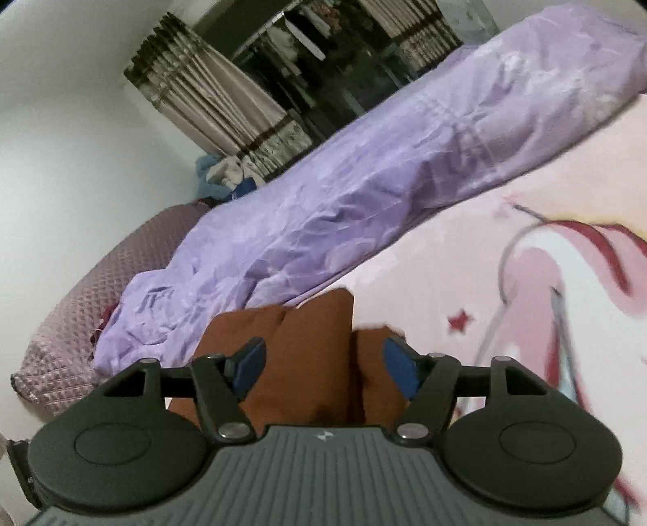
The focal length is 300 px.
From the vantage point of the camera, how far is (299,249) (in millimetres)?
519

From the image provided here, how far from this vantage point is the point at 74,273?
4.683 ft

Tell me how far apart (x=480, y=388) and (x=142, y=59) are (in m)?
3.130

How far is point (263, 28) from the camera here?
7.092 ft

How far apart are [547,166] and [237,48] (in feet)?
9.813

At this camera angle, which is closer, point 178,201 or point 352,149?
point 352,149

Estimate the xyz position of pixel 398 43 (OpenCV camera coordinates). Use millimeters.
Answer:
(517, -1533, 1672)

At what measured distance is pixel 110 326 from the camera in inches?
37.00

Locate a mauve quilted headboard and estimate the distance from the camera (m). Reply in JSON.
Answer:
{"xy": [91, 308], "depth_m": 1.153}

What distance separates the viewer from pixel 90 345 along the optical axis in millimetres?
1037

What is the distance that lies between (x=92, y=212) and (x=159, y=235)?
1.976 ft

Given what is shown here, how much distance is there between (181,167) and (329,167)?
2.290m

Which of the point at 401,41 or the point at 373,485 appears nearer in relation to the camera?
the point at 373,485

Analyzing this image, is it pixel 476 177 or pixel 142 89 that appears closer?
pixel 476 177

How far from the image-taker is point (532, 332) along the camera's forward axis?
0.194 meters

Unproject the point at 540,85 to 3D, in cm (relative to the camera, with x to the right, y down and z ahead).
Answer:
(33.3, -27.8, 31.9)

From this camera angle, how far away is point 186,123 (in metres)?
2.314

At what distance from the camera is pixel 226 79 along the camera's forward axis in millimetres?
1973
